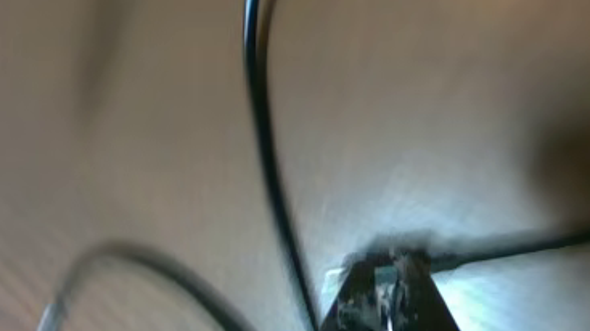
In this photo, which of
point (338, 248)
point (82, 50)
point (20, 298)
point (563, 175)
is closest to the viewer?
point (563, 175)

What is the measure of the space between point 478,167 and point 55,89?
0.568ft

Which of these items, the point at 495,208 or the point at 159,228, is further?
the point at 159,228

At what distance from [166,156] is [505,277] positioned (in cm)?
12.2

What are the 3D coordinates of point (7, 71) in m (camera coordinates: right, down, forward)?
(-0.121, -0.041, 0.241)

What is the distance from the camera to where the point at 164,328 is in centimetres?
19.8

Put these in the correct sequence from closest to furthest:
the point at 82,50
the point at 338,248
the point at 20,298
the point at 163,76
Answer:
the point at 338,248, the point at 163,76, the point at 82,50, the point at 20,298

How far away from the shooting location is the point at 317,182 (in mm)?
161

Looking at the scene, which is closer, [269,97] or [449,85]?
[449,85]

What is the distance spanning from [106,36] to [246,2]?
6.6 cm

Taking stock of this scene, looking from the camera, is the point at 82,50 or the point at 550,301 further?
the point at 82,50

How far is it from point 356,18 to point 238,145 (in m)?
0.057

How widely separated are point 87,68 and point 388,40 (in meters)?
0.126

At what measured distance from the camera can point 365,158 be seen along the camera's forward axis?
0.152 m

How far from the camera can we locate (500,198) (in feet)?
0.433

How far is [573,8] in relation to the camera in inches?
4.70

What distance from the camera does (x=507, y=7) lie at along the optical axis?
128 mm

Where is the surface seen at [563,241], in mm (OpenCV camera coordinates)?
(67, 19, 124)

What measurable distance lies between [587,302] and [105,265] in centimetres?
16.9

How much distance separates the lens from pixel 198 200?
18.7cm

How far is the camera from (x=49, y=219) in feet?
0.752

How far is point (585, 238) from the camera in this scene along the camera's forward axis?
0.398 ft

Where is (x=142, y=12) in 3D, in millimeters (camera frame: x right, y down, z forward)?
(-55, -57, 197)
